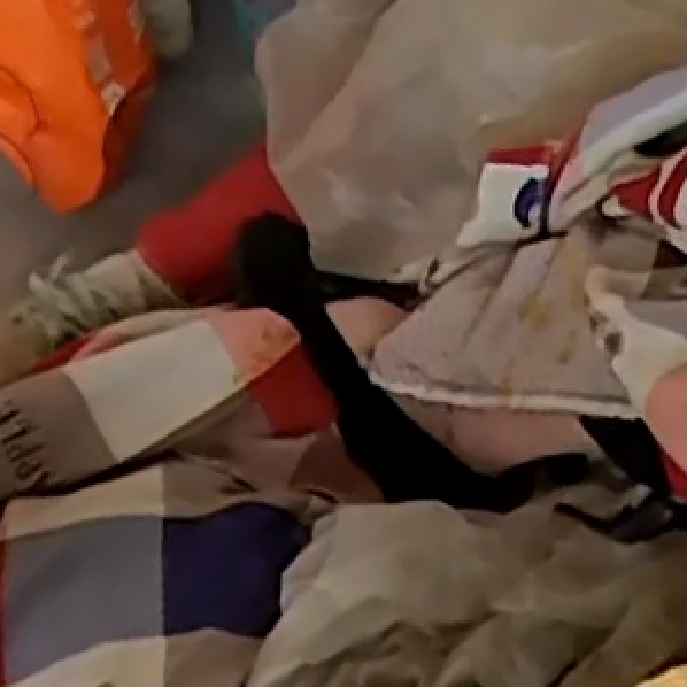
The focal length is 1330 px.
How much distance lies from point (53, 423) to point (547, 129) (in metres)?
0.29

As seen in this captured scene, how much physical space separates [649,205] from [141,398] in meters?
0.28

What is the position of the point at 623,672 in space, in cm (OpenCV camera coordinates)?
(12.7, 14.8, 61.2)

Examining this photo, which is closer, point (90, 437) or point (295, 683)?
point (295, 683)

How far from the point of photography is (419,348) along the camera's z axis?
2.343ft

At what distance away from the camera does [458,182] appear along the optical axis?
0.72m

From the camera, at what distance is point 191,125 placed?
1.22 metres

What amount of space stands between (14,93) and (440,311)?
0.44 meters

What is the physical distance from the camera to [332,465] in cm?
72.8

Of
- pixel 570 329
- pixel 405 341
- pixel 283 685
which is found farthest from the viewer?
pixel 405 341

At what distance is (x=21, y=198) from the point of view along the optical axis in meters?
1.13

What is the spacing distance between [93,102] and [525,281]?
45.6cm

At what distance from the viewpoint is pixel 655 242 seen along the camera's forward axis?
1.779 feet

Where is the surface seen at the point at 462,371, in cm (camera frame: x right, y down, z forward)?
(6.2, 1.4, 69.0)

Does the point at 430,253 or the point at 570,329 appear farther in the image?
the point at 430,253

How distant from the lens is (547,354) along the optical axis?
0.65 meters

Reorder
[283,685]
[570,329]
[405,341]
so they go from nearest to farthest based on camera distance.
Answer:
[283,685] < [570,329] < [405,341]

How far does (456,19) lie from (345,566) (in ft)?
0.98

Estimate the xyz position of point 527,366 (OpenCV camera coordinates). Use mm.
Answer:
(91, 11, 666)

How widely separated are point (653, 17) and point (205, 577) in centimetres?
35.6

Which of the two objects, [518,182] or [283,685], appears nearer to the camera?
[283,685]

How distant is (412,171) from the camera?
28.80 inches

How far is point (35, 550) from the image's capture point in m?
0.63
